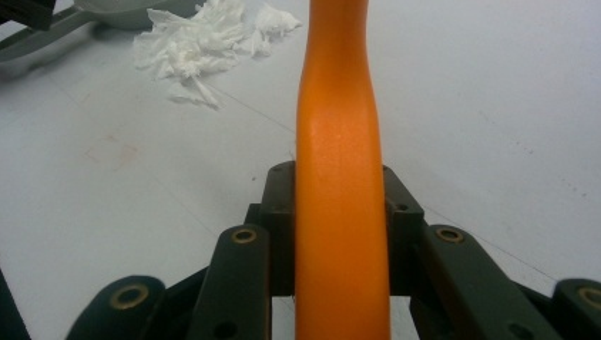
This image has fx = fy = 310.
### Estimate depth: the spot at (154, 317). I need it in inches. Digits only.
2.1

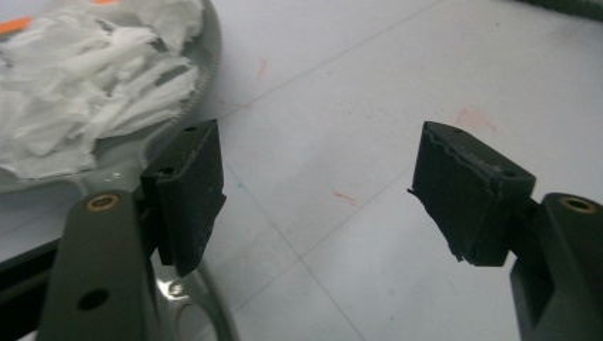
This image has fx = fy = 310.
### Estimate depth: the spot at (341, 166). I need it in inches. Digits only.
7.0

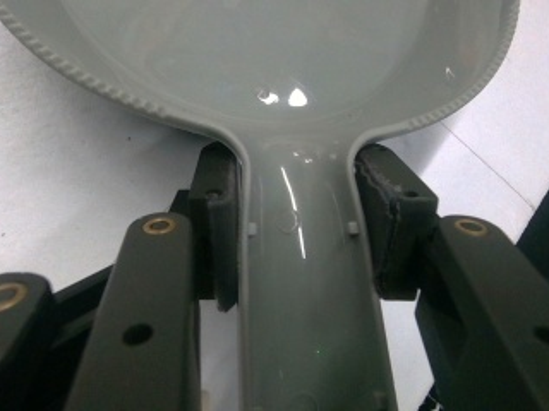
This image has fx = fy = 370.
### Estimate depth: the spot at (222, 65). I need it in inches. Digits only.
4.8

